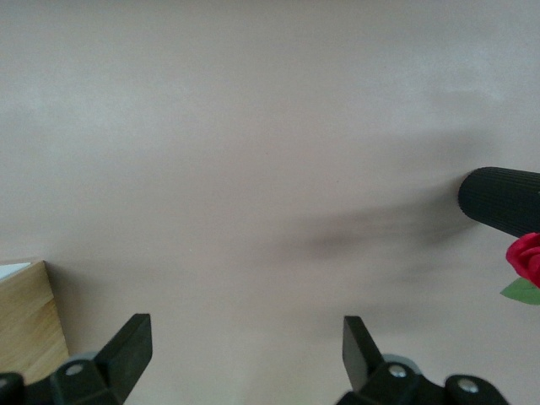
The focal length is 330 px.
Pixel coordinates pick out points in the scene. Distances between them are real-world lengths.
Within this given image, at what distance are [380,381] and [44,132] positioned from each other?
0.634 m

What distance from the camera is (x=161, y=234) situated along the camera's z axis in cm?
58.5

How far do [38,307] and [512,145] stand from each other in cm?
87.5

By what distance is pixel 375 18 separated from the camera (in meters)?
0.513

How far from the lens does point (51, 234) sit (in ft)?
1.913

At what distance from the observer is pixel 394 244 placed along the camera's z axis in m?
0.591

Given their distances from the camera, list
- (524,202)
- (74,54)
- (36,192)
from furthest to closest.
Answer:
(36,192) > (74,54) > (524,202)

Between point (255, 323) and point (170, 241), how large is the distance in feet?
0.734

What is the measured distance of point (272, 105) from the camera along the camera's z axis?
53.9 centimetres

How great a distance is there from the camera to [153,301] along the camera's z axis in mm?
612

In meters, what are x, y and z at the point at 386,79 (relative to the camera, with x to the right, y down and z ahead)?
(0.186, -0.203, 0.532)

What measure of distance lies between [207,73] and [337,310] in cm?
48.0

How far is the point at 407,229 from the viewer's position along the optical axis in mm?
585

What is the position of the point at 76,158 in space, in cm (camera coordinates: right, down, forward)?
(-33.5, -7.8, 55.5)

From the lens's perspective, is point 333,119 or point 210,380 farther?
point 210,380

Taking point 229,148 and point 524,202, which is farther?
point 229,148

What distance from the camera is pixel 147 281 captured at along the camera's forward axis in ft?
1.980

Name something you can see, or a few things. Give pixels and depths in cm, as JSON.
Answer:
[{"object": "red flower", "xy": [527, 257], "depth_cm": 27.4}]
